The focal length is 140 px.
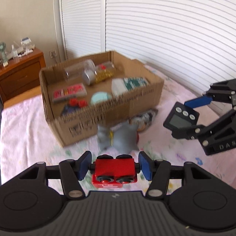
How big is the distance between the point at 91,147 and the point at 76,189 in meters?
0.19

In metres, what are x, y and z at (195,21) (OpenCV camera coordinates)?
(0.287, -0.357, 0.335)

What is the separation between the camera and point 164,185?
0.07m

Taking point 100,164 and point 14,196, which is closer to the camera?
point 14,196

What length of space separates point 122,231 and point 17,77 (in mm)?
1161

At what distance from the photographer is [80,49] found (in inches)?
41.97

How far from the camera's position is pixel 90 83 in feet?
1.17

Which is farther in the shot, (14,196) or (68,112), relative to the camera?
(68,112)

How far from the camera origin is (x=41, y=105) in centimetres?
32.9

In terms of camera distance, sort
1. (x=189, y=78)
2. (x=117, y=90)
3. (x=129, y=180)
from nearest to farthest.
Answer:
(x=129, y=180) < (x=117, y=90) < (x=189, y=78)

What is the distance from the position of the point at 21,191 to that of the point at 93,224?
0.04 m

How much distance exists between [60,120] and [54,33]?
1438mm

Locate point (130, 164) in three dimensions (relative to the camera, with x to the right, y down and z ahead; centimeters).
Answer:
(1.2, 4.6, 12.7)

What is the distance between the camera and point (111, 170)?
4.86 inches

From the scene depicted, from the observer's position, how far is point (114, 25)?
0.63m

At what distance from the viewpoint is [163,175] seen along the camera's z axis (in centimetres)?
7.6

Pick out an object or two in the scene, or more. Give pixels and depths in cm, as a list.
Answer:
- timer [180,118]: 20.8 cm
- red toy train [114,172]: 12.2 cm

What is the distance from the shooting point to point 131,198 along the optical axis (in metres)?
0.06
